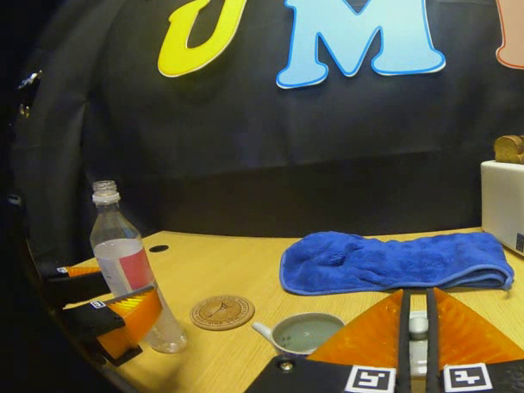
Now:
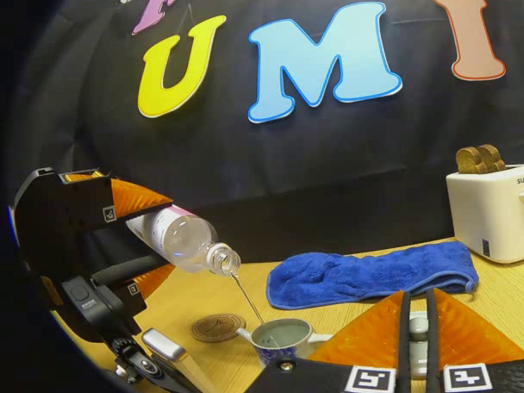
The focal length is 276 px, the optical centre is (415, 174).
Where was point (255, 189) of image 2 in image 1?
[275, 159]
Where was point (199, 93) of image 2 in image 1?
[225, 54]
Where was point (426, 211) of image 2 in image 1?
[454, 198]
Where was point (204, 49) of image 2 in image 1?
[235, 11]
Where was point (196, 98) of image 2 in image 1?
[222, 59]
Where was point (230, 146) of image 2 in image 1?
[253, 111]
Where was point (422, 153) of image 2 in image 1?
[458, 137]
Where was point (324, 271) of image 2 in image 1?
[345, 254]
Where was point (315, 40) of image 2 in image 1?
[356, 9]
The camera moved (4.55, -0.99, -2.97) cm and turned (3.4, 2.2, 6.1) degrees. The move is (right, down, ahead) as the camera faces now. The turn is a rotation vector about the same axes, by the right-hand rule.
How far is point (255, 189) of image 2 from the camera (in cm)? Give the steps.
In image 1: (275, 159)
Lens distortion: too large to triangulate
Depth ~ 56.5 cm
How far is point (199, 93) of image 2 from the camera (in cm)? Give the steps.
In image 1: (225, 54)
Lens distortion: too large to triangulate
Depth ~ 53.0 cm
